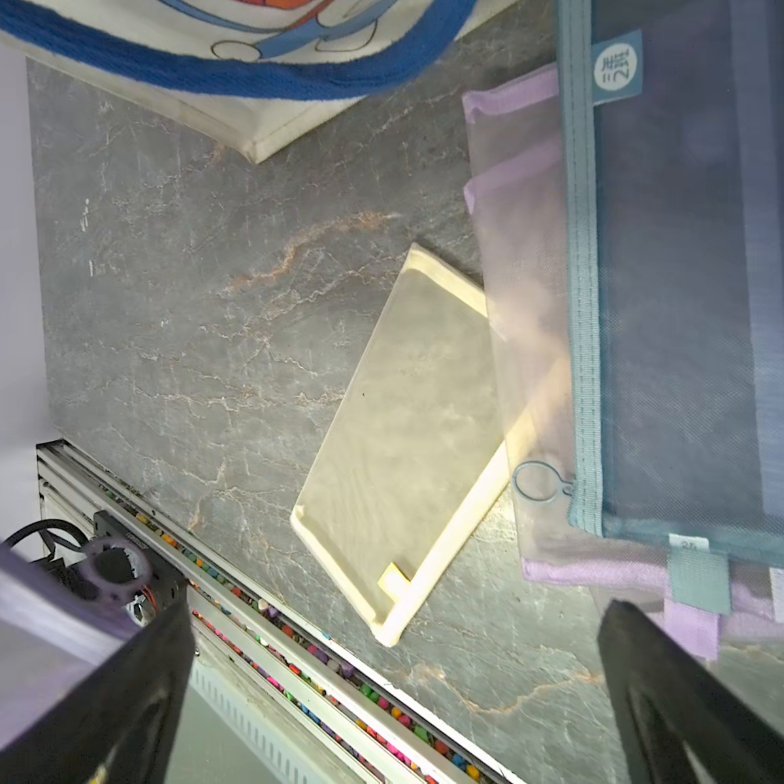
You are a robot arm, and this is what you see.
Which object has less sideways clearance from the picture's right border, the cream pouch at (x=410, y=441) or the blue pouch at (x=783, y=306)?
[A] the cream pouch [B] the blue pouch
B
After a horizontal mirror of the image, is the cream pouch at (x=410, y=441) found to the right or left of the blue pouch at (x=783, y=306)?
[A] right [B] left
A
